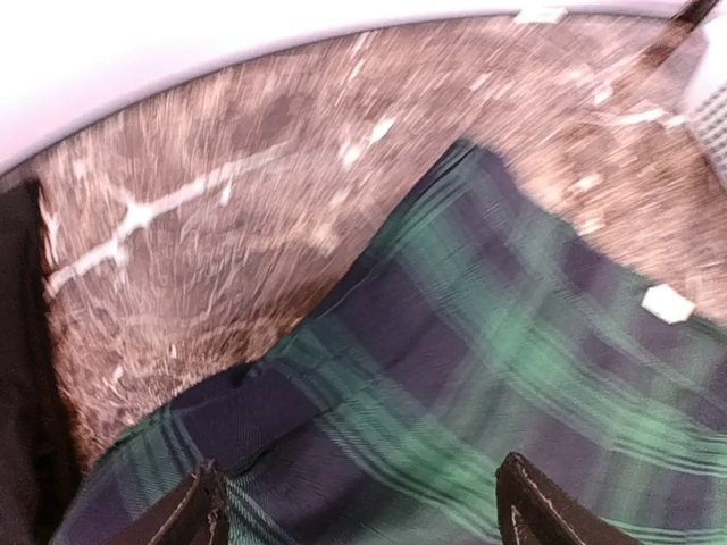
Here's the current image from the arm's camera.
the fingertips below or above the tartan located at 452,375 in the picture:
below
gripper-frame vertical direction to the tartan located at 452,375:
down
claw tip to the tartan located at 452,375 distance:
0.106m
